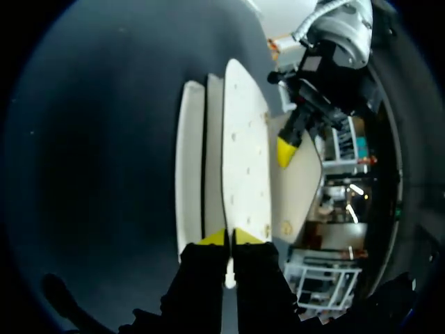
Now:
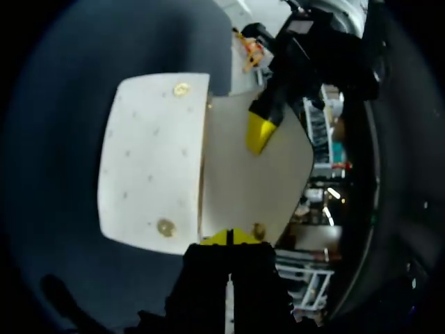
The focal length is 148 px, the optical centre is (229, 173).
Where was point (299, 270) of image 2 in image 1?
[327, 269]
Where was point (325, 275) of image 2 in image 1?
[352, 274]
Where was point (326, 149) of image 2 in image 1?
[351, 145]
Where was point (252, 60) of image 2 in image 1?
hidden
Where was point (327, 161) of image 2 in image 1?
[353, 157]
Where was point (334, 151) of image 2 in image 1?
[358, 146]
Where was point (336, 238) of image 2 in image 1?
[361, 235]
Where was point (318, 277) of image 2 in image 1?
[346, 276]
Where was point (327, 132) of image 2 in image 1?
[351, 128]
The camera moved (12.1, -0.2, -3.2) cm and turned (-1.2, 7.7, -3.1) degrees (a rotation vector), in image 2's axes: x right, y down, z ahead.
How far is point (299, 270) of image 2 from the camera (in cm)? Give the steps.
In image 1: (327, 269)
Lens distortion: too large to triangulate
Estimated depth ≈ 234.4 cm
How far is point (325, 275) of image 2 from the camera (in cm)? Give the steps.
In image 1: (352, 274)
Lens distortion: too large to triangulate
Estimated depth ≈ 213.5 cm
